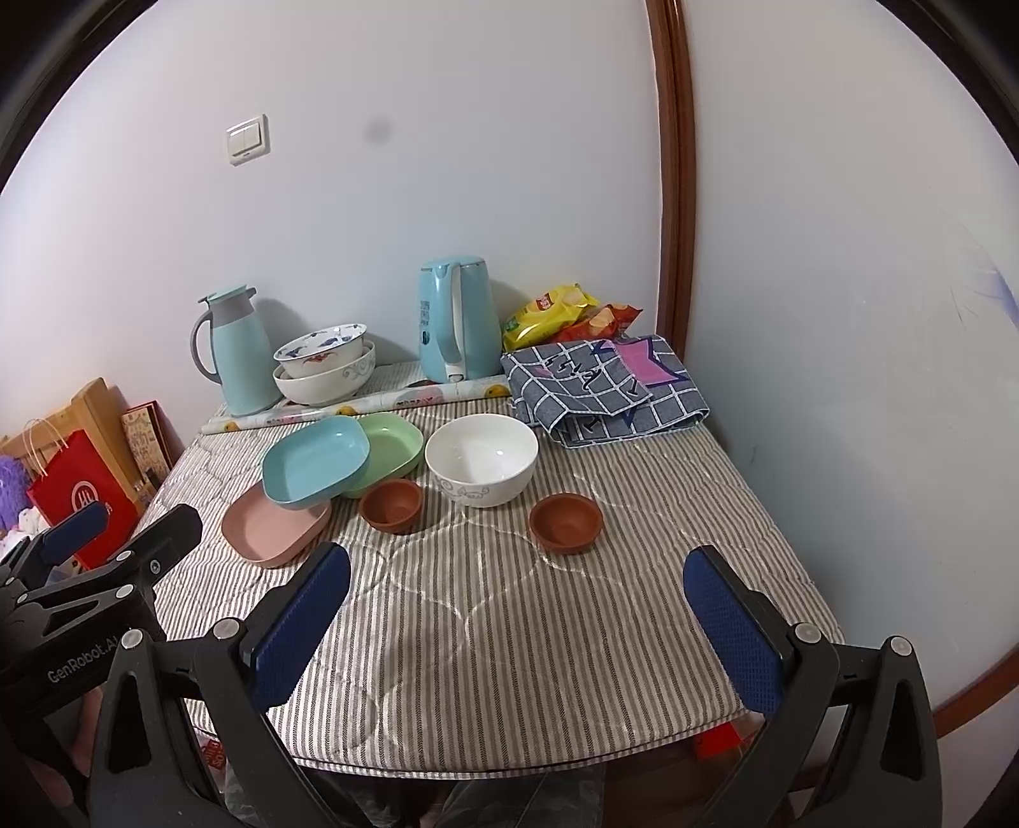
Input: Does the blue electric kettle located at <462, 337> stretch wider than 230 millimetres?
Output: no
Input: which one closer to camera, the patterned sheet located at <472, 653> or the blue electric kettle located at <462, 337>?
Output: the patterned sheet
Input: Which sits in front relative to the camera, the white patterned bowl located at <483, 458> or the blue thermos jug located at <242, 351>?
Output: the white patterned bowl
